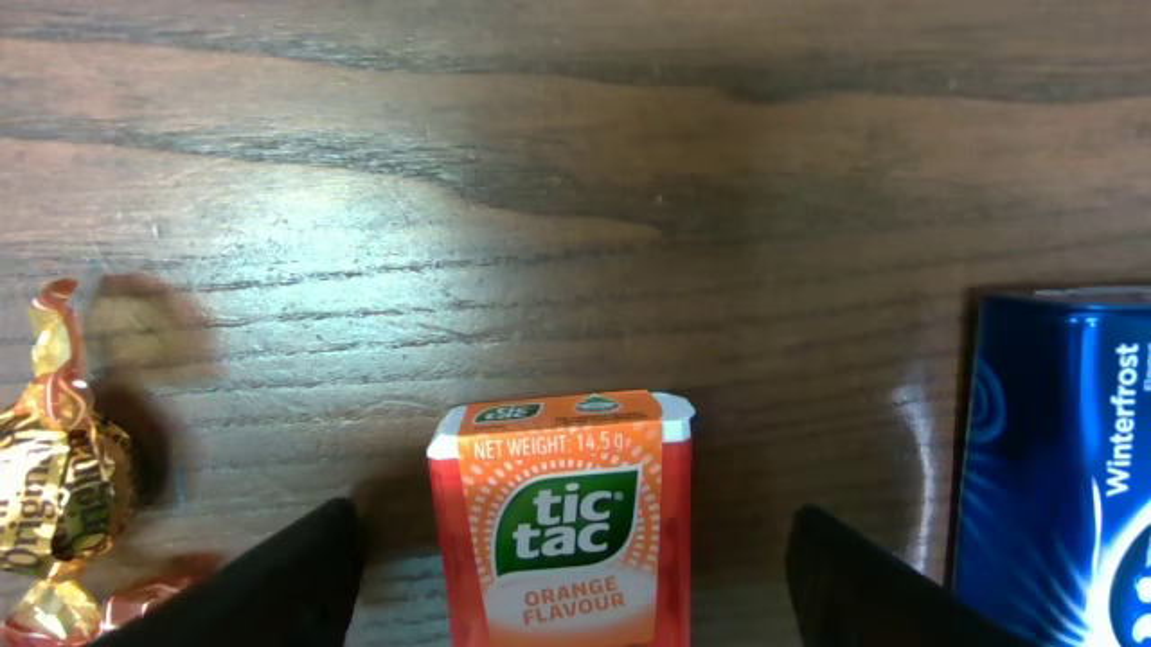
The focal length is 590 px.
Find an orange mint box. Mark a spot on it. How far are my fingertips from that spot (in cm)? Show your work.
Where the fingertips would meet: at (564, 541), depth ≈ 9.6 cm
Orange mint box: at (562, 469), depth ≈ 8.4 cm
Forward = object depth − fingertip depth = 8.4 − 9.6 = -1.2 cm
Right of the fingertips ≈ 0.0 cm
Down from the fingertips ≈ -1.5 cm
Distance = √(forward² + right² + down²) = √((-1.2)² + 0.0² + (-1.5)²) = 1.9 cm
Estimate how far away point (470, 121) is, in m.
0.092
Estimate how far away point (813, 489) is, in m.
0.106
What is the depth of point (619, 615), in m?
0.088
